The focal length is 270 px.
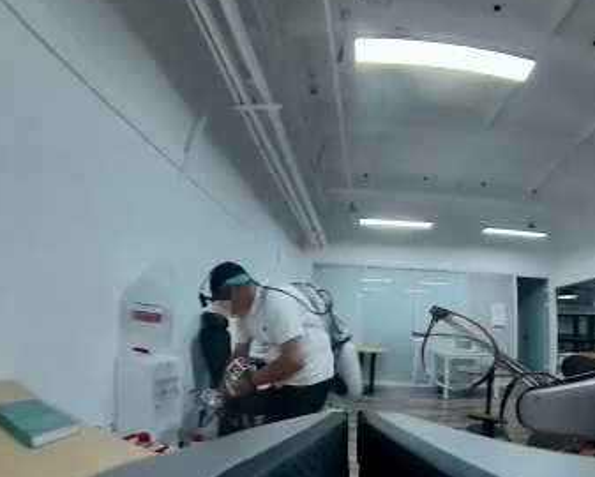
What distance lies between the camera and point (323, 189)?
6.326 meters

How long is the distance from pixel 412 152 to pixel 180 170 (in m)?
4.077

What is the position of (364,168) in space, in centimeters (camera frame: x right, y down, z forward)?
(138.4, -151.5, 558.7)

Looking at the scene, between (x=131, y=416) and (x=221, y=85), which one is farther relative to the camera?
(x=221, y=85)

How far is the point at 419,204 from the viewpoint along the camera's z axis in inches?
239.21

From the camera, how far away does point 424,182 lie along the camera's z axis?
5621mm

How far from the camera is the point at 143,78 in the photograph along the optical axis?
5.873 ft

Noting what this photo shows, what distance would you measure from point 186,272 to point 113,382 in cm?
111.8

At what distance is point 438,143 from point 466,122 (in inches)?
27.74

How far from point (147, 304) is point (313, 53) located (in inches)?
128.17

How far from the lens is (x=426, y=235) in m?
5.877

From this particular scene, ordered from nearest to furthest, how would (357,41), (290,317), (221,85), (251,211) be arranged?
(290,317)
(357,41)
(221,85)
(251,211)

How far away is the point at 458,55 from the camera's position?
1.617 meters

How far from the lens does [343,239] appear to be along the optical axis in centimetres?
645.7

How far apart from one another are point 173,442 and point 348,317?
16.189 ft

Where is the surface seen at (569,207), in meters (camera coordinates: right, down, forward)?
(6.615, -1.069, 4.631)

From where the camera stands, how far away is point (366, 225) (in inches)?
249.13

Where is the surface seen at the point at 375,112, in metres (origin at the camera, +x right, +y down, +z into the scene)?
(1.145, -2.020, 3.987)

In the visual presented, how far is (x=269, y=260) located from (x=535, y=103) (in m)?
4.826

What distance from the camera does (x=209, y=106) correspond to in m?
2.673

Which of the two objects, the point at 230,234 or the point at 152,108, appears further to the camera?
the point at 230,234

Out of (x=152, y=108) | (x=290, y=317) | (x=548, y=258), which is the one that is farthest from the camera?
(x=548, y=258)

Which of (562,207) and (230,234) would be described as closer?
(230,234)
